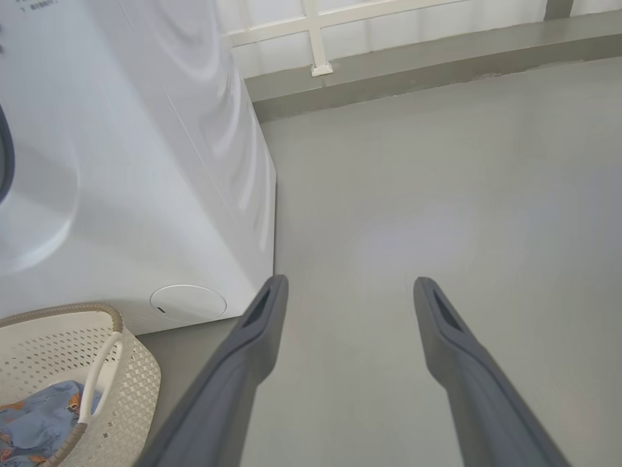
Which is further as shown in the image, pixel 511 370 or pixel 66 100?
pixel 511 370

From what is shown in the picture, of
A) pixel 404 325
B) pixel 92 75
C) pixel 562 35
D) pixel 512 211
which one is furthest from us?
pixel 562 35

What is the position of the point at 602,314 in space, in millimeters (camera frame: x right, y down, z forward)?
(394, 110, 394)

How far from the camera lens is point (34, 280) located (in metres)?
0.420

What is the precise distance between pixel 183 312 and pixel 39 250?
0.190 meters

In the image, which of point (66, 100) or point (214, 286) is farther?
point (214, 286)

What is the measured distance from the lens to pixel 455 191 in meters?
0.625

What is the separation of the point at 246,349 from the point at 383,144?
0.794m

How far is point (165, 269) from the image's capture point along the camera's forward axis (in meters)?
0.416

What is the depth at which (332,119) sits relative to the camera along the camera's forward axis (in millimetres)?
966

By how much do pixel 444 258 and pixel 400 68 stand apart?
689 mm

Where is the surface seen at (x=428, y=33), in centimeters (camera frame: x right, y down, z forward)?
(38.2, -65.5, 100.6)

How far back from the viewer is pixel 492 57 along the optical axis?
0.898m

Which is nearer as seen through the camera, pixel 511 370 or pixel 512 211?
pixel 511 370

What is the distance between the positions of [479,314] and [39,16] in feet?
1.783

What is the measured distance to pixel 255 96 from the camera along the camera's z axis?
96.7 centimetres

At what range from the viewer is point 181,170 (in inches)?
12.47

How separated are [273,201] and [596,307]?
57.2 cm

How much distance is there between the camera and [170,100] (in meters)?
0.315

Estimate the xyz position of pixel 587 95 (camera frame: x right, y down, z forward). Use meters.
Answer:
(0.719, -0.360, 0.754)

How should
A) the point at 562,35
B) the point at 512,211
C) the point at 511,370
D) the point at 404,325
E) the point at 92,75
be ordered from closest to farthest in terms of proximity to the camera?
1. the point at 92,75
2. the point at 511,370
3. the point at 404,325
4. the point at 512,211
5. the point at 562,35

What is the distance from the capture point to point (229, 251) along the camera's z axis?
1.313 feet

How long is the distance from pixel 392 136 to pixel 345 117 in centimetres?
20.4
